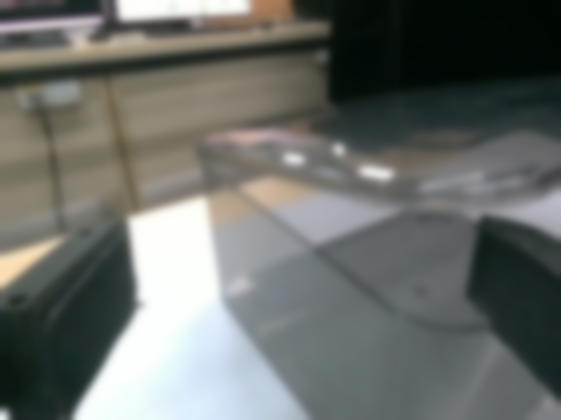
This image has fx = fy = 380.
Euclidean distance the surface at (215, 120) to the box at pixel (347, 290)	1.467 m
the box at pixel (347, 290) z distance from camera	0.118 m
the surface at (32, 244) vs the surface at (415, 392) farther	the surface at (32, 244)
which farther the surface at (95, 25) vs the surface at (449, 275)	the surface at (95, 25)
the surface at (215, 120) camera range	1.504 m
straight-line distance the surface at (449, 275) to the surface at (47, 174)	1.273 m
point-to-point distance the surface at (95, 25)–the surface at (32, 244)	0.901 m
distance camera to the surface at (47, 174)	1.185 m
